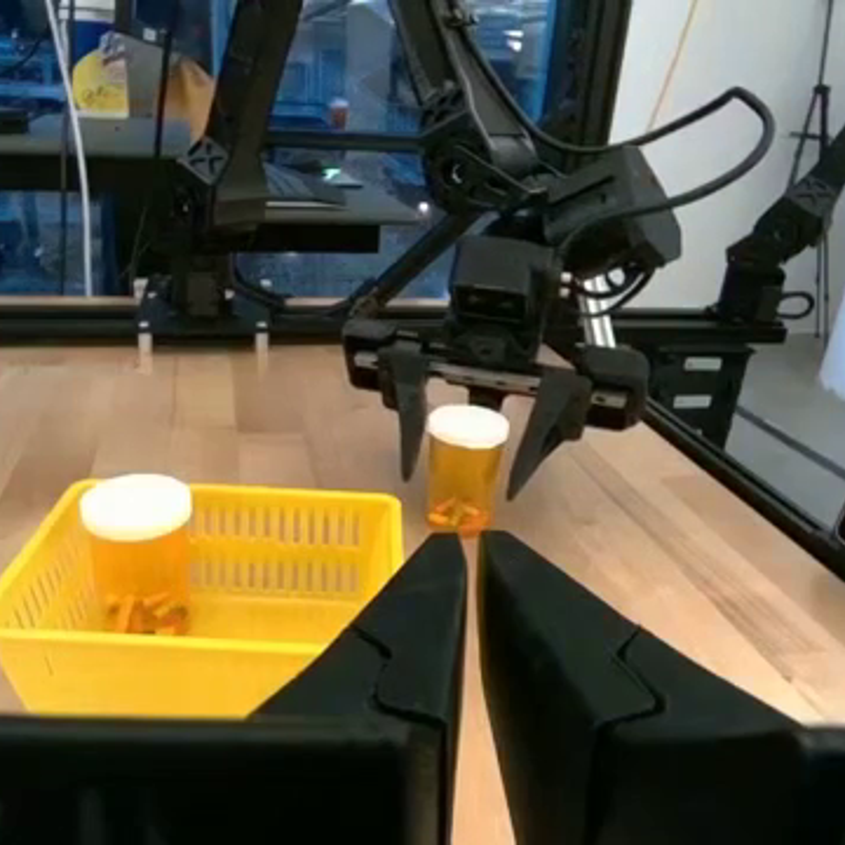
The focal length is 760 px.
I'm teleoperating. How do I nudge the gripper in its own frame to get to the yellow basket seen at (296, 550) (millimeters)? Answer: left by 53 millimeters; down by 123 millimeters; forward by 225 millimeters
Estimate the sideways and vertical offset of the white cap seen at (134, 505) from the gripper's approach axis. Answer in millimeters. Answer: left by 115 millimeters; down by 82 millimeters
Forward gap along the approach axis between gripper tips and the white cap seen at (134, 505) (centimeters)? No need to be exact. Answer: about 19 centimeters
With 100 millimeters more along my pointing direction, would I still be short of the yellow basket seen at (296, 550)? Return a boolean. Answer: true
